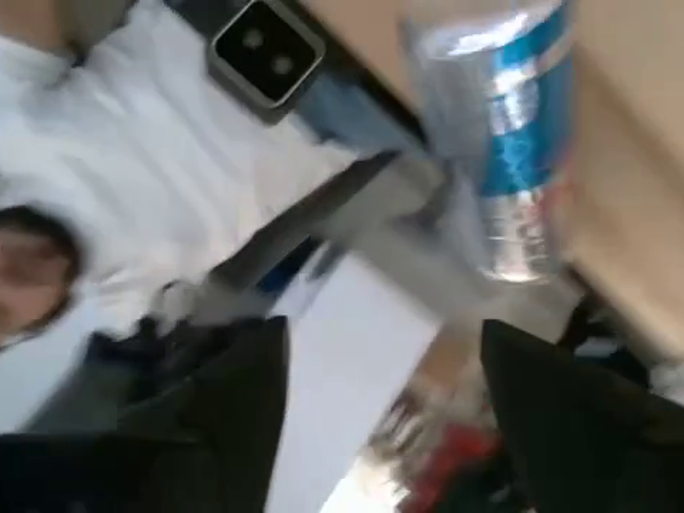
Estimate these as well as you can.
Q: Determine whether the spot at x=526, y=418 is located at a distance greater than 1 in from the camera. True or false?
A: True
Q: What's the depth of the spot at x=604, y=284 in this frame?
A: 10.8 in
Q: Which sits closer to the camera, the spot at x=265, y=50 or the spot at x=146, y=285, in this frame?
A: The spot at x=265, y=50
Q: Need depth of the spot at x=382, y=80 from the camera.
A: 9.4 in
Q: Find the distance between the spot at x=492, y=337 and the camera.
A: 3.8 in
Q: i need the depth for the spot at x=137, y=268
A: 24.2 in
